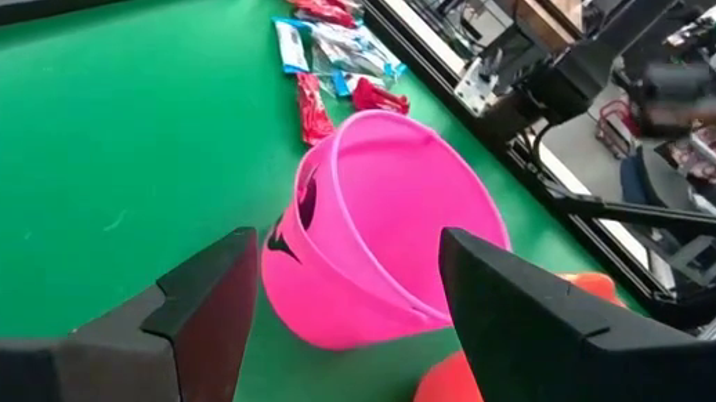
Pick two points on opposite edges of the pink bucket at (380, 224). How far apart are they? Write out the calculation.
True size: about 17.1 cm
Edges: (303, 338), (450, 146)
Apparent size = sqrt((450 - 303)^2 + (338 - 146)^2) = 242 px
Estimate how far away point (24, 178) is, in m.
0.265
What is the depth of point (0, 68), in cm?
29.5
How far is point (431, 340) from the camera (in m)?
0.377
